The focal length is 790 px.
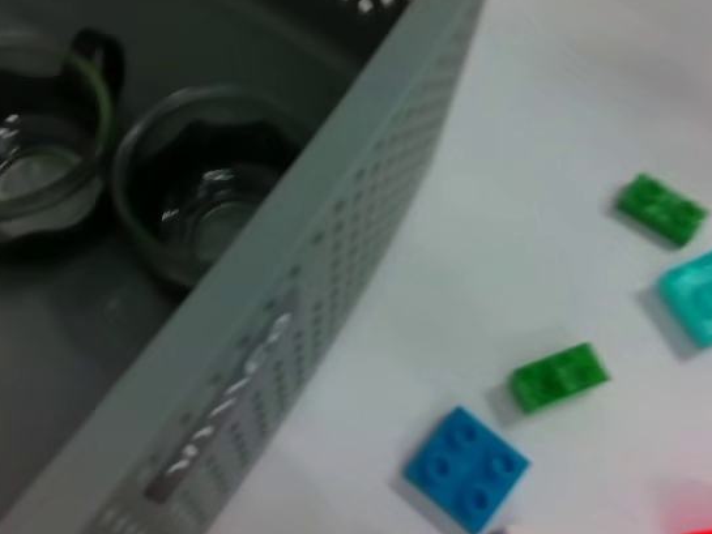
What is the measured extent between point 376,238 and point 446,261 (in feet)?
0.240

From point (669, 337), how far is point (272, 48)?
0.678 feet

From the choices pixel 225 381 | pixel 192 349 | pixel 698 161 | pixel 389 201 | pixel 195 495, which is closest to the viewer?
pixel 192 349

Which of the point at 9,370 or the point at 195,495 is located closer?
the point at 195,495

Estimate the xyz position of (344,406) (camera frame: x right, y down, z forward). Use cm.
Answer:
(-0.4, 5.2, 29.3)

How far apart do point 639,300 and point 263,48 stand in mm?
193

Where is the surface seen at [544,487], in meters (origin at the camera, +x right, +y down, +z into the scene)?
(0.067, 0.078, 0.285)

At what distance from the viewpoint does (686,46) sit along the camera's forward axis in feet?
1.248

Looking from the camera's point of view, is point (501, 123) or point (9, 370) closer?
point (9, 370)

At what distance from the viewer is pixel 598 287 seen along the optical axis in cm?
32.2

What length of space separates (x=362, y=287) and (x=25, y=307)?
5.05 inches

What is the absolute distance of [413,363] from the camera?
0.993ft

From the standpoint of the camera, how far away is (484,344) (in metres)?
0.308

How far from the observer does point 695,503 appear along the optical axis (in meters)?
0.286

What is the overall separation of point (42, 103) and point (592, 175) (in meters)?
0.225

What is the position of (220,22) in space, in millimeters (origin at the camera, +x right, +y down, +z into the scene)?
(-61, -111, 360)

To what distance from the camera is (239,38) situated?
35.8 centimetres

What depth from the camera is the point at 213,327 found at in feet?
0.462

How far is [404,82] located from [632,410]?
188 mm

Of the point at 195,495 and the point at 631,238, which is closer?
the point at 195,495

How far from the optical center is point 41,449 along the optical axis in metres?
0.280

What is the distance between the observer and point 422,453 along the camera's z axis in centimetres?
28.1

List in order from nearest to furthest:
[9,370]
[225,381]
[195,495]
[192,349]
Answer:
[192,349], [225,381], [195,495], [9,370]
